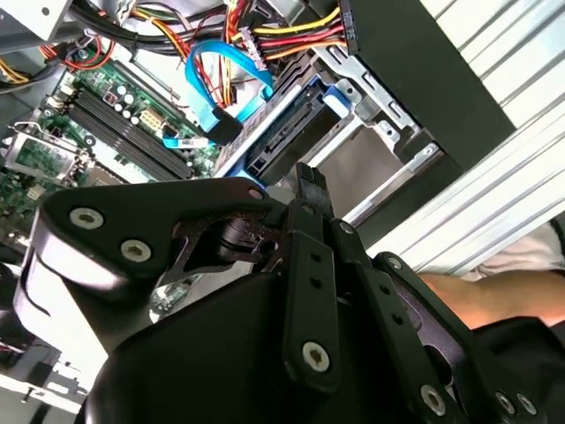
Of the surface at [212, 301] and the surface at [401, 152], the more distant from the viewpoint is the surface at [401, 152].
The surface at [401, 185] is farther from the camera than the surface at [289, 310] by 14.3 cm.
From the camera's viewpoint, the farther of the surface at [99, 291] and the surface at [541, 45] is the surface at [541, 45].
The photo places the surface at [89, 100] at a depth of 32.9 cm.
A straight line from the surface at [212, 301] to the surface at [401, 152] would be 16.5 cm long.
